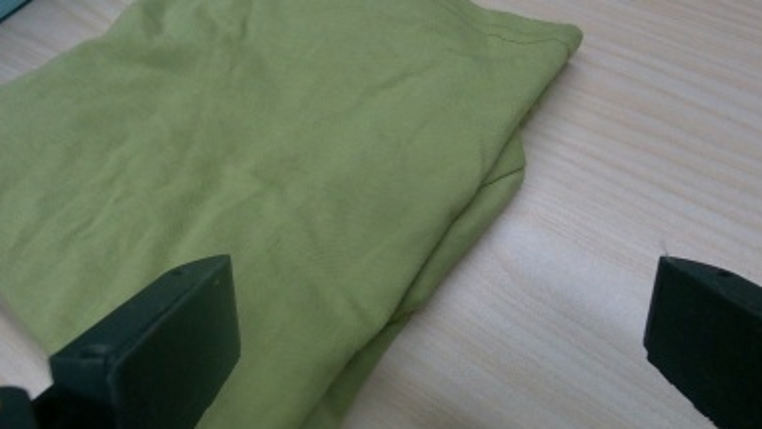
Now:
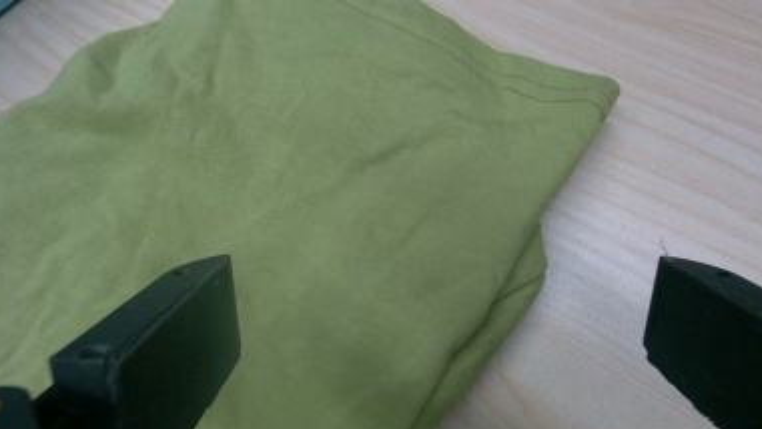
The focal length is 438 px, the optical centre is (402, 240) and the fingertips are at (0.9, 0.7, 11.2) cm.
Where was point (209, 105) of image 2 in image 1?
[244, 46]
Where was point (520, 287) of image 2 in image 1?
[504, 175]
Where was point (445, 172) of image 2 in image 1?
[442, 91]
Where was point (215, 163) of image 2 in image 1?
[250, 91]
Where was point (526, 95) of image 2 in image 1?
[507, 39]
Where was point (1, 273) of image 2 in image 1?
[78, 165]
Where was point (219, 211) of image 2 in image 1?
[254, 127]
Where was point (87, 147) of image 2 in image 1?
[142, 77]
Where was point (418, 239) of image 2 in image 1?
[421, 138]
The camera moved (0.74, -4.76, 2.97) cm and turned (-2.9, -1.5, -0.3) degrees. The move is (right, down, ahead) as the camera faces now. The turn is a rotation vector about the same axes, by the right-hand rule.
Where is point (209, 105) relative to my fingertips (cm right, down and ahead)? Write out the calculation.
Match in image 1: (244, 46)
Lens distortion: small
Corrected for the turn = (244, 46) rotated by (2.9, 1.5, 0.3) degrees = (254, 20)
Parallax in y = 20 - 105 = -85 px
Pixels from centre = 20 - 240 = -220 px
Depth = (focal length · move down - pixels from centre · move ahead) / parallax = (438 · (-4.76) - (-220) · 2.97) / (-85) = (-2084.88 - (-653.4)) / (-85) = -1431.48 / (-85) = 16.8 cm
Right of the camera = (x - centre x) · depth / focal length = (209 - 402) · 16.8 / 438 = -7.4 cm
Down from the camera = (y - centre y) · depth / focal length = (105 - 240) · 16.8 / 438 = -5.2 cm
Offset = (right, down, depth) - fingertips = (-7.4, -5.2, 16.8) - (0.9, 0.7, 11.2) = (-8.3, -5.9, 5.6) cm
Is that point where the fingertips would close? no
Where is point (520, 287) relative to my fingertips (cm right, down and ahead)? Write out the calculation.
Match in image 1: (504, 175)
Lens distortion: small
Corrected for the turn = (504, 175) rotated by (2.9, 1.5, 0.3) degrees = (518, 152)
Parallax in y = 152 - 287 = -135 px
Pixels from centre = 152 - 240 = -88 px
Depth = (focal length · move down - pixels from centre · move ahead) / parallax = (438 · (-4.76) - (-88) · 2.97) / (-135) = (-2084.88 - (-261.36)) / (-135) = -1823.52 / (-135) = 13.5 cm
Right of the camera = (x - centre x) · depth / focal length = (520 - 402) · 13.5 / 438 = 3.6 cm
Down from the camera = (y - centre y) · depth / focal length = (287 - 240) · 13.5 / 438 = 1.4 cm
Offset = (right, down, depth) - fingertips = (3.6, 1.4, 13.5) - (0.9, 0.7, 11.2) = (2.7, 0.7, 2.3) cm
Is that point where the fingertips would close? no
